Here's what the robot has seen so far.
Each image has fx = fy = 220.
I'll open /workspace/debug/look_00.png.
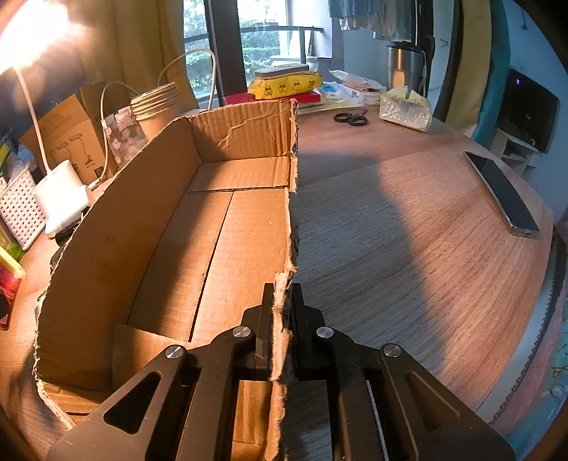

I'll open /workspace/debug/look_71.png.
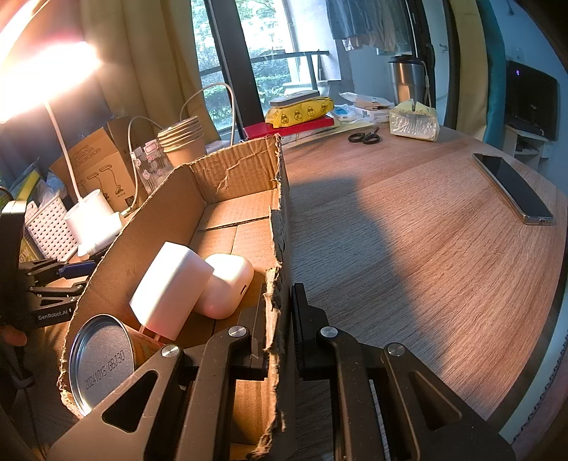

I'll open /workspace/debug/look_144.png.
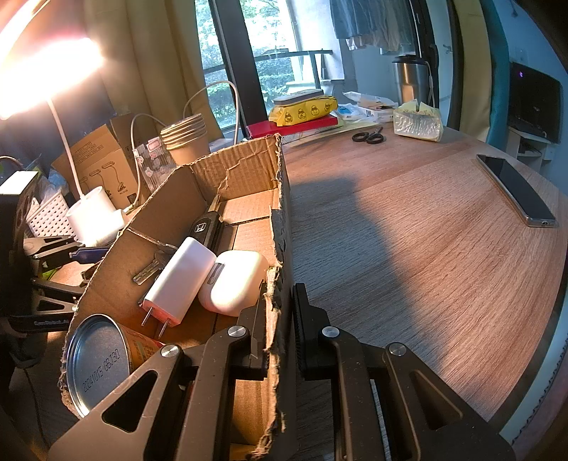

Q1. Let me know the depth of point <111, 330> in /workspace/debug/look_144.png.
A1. Around 6.9cm.

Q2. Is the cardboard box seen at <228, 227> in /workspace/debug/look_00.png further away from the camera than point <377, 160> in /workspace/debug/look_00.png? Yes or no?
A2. No.

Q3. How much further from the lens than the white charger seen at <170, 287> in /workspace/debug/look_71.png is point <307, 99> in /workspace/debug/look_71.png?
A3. Around 26.7cm.

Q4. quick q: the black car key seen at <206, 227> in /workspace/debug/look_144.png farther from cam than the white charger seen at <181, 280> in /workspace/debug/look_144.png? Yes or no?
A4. Yes.

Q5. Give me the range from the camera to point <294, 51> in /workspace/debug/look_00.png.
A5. Around 169.8cm.

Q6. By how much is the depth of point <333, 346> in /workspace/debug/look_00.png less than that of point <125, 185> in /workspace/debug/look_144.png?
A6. 25.6cm.

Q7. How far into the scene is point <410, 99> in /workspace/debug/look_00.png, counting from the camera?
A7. Around 27.8cm.

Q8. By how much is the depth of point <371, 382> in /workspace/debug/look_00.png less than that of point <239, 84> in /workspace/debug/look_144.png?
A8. 41.9cm.

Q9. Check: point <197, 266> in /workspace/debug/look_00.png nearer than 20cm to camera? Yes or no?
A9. Yes.

